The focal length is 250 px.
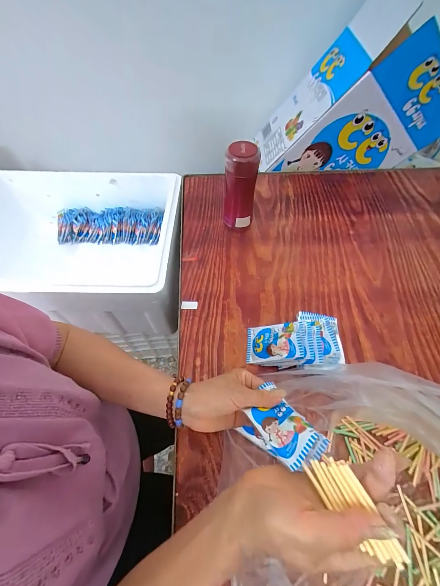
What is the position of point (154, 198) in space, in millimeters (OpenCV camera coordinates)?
(-201, -290, 753)

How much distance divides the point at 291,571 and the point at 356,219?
0.674 metres

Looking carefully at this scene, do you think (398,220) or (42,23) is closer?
(42,23)

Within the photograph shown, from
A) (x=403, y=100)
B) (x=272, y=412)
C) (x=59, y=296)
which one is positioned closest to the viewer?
(x=272, y=412)

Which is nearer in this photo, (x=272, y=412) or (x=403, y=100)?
(x=272, y=412)

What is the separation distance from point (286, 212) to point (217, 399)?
50.8 cm

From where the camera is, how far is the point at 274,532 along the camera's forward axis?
193 mm

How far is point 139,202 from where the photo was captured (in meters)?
0.770

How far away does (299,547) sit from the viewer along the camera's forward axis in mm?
184

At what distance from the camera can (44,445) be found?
0.204 meters

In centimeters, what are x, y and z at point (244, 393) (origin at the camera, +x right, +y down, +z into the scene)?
(3.0, 12.4, 30.1)

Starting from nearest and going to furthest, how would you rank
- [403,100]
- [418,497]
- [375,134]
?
[418,497] → [403,100] → [375,134]

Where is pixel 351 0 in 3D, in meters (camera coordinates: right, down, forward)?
(0.287, -0.640, 0.536)

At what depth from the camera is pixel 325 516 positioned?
0.189 metres

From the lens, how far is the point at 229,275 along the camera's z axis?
0.533 metres

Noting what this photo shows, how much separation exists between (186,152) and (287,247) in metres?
0.622

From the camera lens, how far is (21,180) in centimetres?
71.9

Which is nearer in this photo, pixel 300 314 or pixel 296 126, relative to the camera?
pixel 300 314

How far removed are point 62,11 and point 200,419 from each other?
49.3 centimetres

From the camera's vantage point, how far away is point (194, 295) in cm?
51.5

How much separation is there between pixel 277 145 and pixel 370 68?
0.843ft

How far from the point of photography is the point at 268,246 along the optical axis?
57.8 centimetres

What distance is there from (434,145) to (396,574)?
1163 mm
